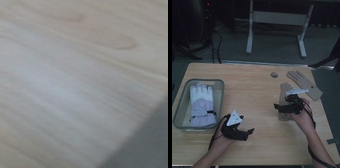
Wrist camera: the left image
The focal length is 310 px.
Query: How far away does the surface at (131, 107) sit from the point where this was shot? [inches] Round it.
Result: 7
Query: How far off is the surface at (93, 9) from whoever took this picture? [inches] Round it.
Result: 9
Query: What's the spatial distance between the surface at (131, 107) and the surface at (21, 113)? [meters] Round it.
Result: 0.07
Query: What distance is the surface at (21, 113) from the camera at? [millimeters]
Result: 187
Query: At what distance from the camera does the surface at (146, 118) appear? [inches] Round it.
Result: 7
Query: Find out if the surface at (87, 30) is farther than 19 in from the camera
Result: No
